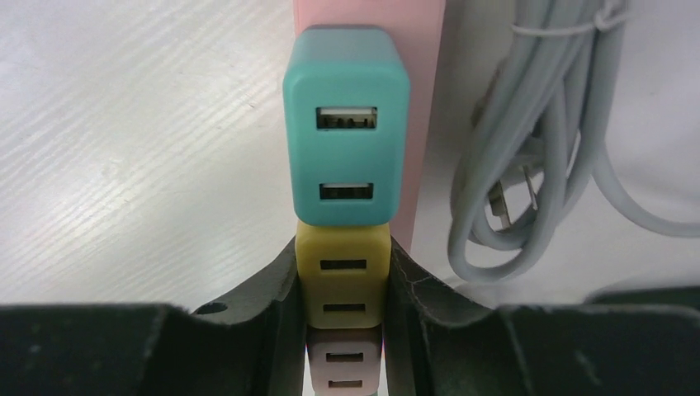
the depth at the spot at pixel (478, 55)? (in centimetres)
~13.8 centimeters.
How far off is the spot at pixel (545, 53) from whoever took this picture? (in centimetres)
~9.9 centimeters.
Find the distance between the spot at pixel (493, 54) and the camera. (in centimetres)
~13.9 centimeters.
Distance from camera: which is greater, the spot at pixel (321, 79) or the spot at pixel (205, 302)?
The spot at pixel (205, 302).
